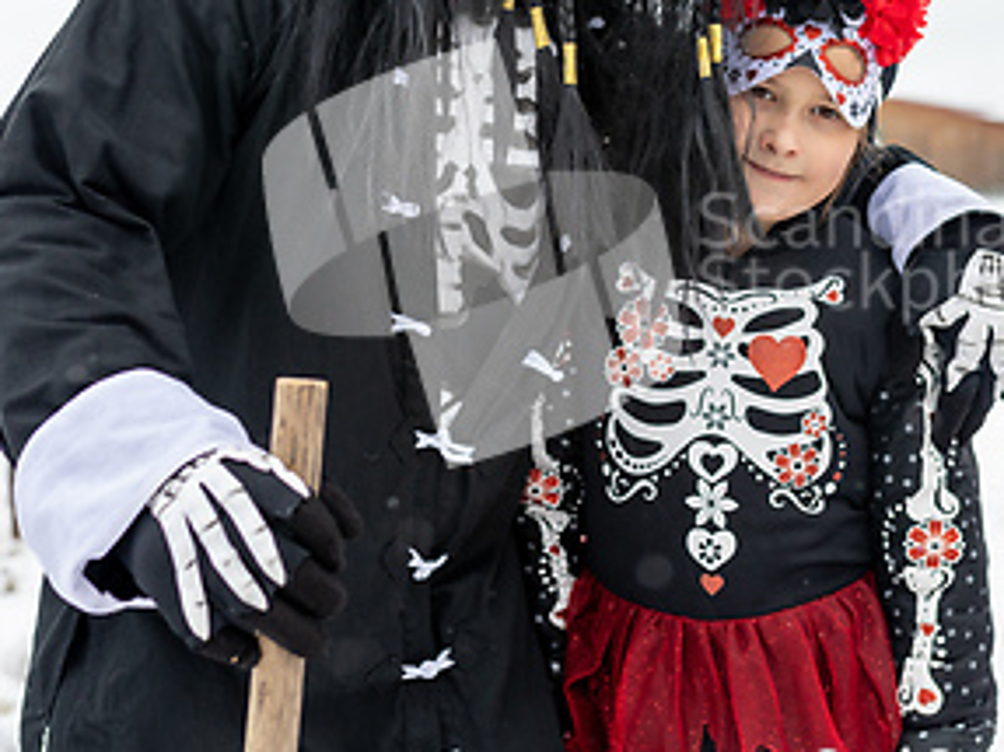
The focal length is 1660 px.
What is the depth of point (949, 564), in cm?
168.6
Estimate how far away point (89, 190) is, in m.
1.168
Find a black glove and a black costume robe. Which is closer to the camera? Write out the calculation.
Black glove: pixel (236, 557), depth: about 106.9 cm
Black costume robe: pixel (215, 320), depth: about 131.9 cm
Depths: 106.9 < 131.9
Closer: black glove
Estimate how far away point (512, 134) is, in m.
1.398
